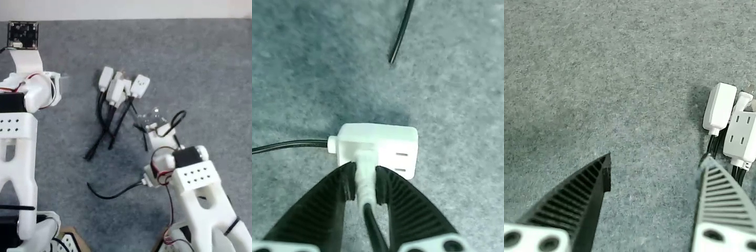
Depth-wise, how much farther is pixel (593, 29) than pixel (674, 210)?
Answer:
About 7.8 cm further away.
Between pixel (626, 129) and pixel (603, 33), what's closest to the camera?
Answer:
That's pixel (626, 129).
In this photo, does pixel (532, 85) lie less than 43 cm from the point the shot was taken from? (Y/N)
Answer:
Y
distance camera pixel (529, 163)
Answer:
Close to 25.9 cm.
